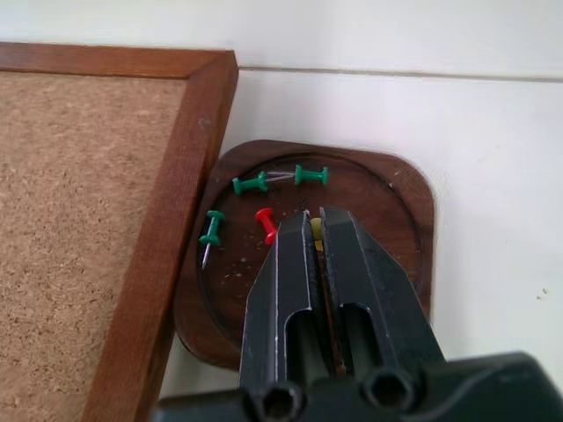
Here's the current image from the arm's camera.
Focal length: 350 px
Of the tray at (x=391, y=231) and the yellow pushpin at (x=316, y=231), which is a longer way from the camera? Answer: The tray.
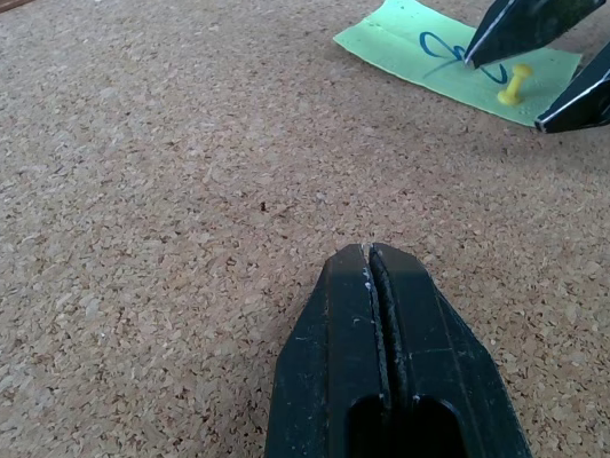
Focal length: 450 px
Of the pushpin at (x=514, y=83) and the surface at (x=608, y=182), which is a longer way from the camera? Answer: The pushpin at (x=514, y=83).
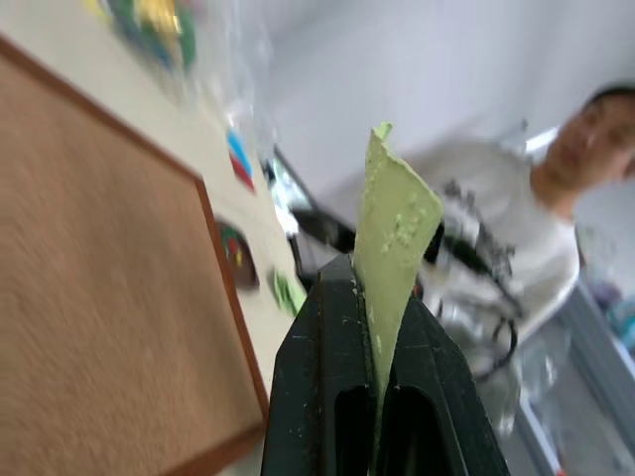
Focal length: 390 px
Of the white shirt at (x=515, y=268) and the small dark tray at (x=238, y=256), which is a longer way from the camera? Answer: The white shirt.
